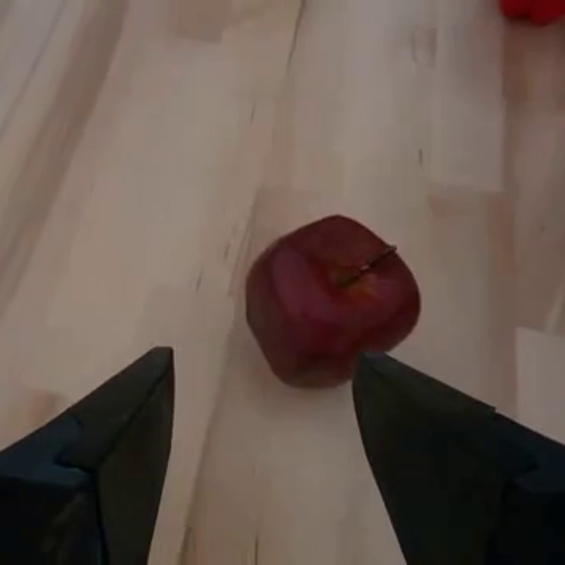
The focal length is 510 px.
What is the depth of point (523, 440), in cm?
6.7
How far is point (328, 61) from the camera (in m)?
0.32
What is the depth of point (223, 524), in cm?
21.6
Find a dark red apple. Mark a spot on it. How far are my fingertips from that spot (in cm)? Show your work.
Where the fingertips would meet: at (272, 376), depth ≈ 11.0 cm
Dark red apple: at (331, 283), depth ≈ 18.3 cm
Forward = object depth - fingertip depth = 18.3 - 11.0 = 7.3 cm
Right of the fingertips ≈ 2.8 cm
Down from the fingertips ≈ -2.1 cm
Total distance = √(forward² + right² + down²) = √(7.3² + 2.8² + (-2.1)²) = 8.1 cm
